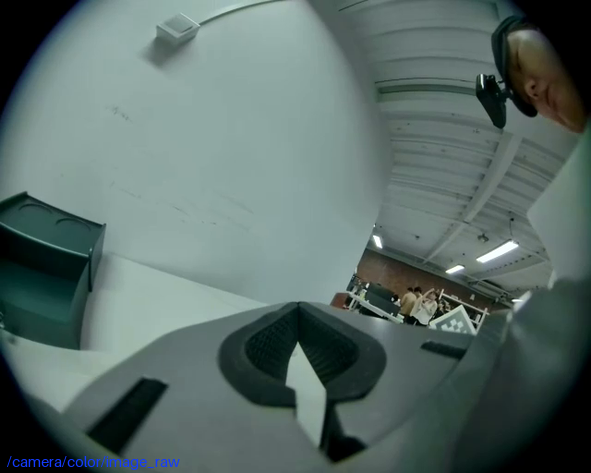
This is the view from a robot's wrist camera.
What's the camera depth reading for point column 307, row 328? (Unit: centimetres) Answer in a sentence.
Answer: It's roughly 9.1 cm from the lens.
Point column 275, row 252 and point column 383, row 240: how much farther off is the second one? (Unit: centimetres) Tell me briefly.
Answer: 393.5 cm farther.
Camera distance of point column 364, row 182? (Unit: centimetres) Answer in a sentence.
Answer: The depth is 98.9 cm.
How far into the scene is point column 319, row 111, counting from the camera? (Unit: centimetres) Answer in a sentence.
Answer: It's about 49.5 cm away.
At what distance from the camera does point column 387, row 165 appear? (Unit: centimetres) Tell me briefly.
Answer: 133.8 cm.
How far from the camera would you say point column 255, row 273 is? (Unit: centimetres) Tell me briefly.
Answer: Depth: 53.5 cm.
